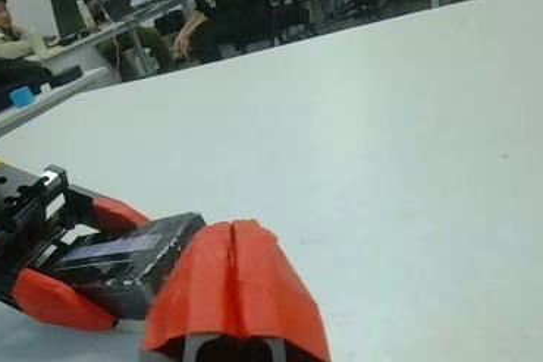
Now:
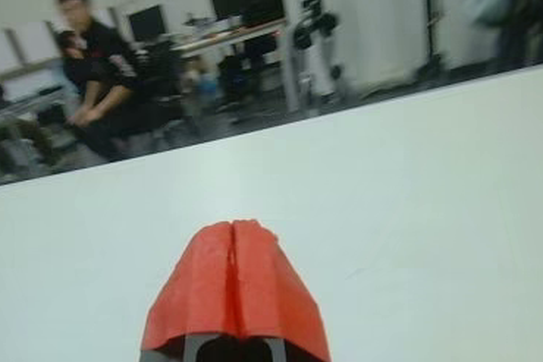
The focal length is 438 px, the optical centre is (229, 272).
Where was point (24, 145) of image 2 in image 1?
[145, 56]
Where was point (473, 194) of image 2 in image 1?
out of view
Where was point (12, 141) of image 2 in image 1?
[134, 50]
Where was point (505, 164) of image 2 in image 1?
out of view
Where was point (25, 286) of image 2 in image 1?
[149, 166]
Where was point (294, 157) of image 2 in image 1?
[434, 46]
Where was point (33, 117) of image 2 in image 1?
[153, 25]
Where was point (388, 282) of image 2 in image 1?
[531, 165]
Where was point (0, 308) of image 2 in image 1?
[127, 183]
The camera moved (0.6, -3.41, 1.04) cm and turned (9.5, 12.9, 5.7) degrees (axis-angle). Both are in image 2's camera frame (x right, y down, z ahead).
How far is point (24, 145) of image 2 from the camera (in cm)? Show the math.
Same point in image 1: (145, 56)
Lens distortion: small
Corrected for the turn = (145, 56) rotated by (-9.5, -12.9, -5.7) degrees = (27, 142)
Disparity in x = 27 - 24 = 3 px, too small to triangulate
Depth by eye: about 258.3 cm
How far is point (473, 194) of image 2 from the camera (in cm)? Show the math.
Same point in image 1: out of view, so can't triangulate
Depth by eye: about 32.5 cm
